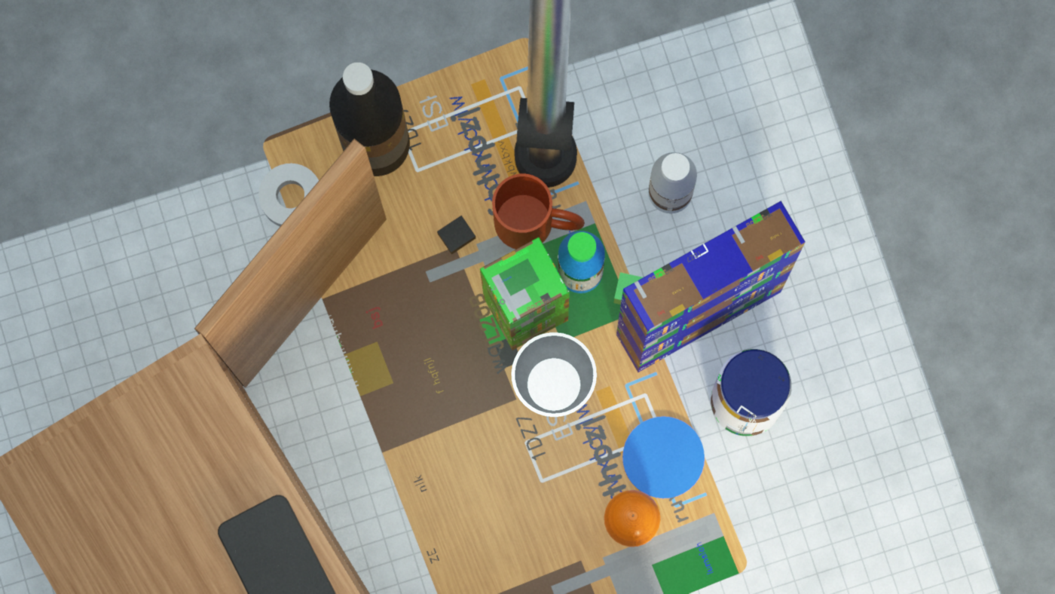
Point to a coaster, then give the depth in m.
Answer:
(663, 457), 3.000 m

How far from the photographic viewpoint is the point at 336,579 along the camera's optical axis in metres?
2.621

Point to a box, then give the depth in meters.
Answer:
(708,286), 2.733 meters

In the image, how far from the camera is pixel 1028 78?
371.7 cm

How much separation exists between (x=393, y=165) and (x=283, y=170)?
4.86 inches

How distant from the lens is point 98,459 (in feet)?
8.670

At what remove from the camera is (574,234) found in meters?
2.934

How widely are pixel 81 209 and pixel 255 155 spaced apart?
0.812 feet

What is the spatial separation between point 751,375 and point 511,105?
0.440m

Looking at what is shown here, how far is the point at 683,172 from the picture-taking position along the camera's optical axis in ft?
9.602

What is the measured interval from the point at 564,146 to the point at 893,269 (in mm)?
916

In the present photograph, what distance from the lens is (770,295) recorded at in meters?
3.011

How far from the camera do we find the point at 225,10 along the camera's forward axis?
3743 millimetres

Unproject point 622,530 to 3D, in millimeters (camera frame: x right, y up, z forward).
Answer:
(102, -251, 2939)

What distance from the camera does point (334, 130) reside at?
307.0 cm

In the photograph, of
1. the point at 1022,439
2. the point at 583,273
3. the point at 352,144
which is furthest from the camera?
the point at 1022,439

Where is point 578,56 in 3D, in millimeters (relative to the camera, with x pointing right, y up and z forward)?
(70, 328, 3727)

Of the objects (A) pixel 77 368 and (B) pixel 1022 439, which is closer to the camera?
(A) pixel 77 368

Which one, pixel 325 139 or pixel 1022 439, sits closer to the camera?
pixel 325 139
